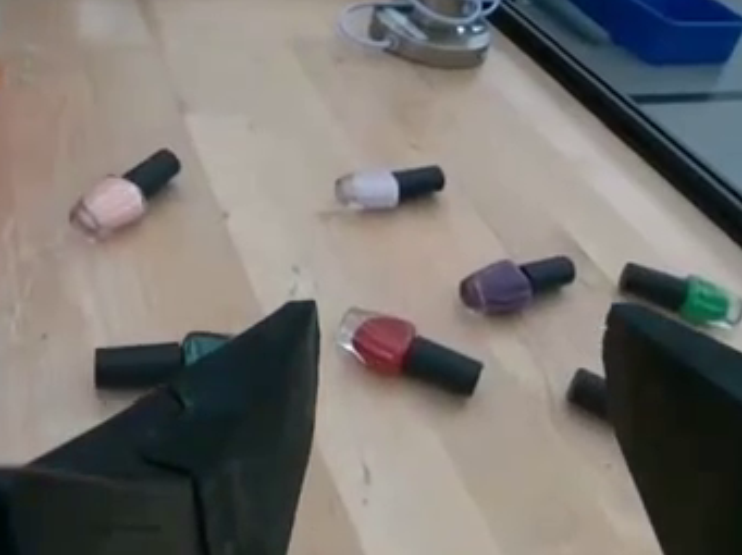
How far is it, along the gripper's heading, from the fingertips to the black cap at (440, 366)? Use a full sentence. The approach depth from the fingertips to the black cap at (440, 366) is about 15.2 centimetres.
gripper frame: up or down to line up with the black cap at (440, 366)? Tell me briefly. Shift down.
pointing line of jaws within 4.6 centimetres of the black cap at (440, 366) No.
